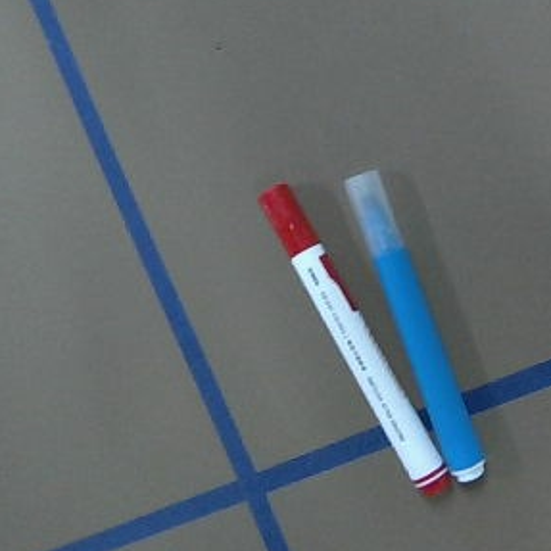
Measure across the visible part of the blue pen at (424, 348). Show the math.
Actual span ≈ 13.2 cm
Edges: (361, 175), (473, 480)
Apparent span = √((473 - 361)² + (480 - 175)²) = 325 px
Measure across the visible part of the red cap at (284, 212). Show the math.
Actual span ≈ 2.9 cm
Edges: (271, 189), (304, 248)
Apparent span = √((304 - 271)² + (248 - 189)²) = 68 px
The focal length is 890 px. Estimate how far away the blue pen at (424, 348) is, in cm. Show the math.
Depth = focal length · actual span / apparent span = 890 · 13.2 / 325 = 36.1 cm
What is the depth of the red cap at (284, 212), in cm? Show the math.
Depth = focal length · actual span / apparent span = 890 · 2.9 / 68 = 38.0 cm
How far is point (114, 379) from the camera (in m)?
0.419
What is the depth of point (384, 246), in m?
0.369
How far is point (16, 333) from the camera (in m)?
0.434
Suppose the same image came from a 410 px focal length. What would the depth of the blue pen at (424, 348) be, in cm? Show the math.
Depth = focal length · actual span / apparent span = 410 · 13.2 / 325 = 16.7 cm
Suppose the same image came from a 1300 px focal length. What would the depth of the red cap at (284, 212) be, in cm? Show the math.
Depth = focal length · actual span / apparent span = 1300 · 2.9 / 68 = 55.4 cm
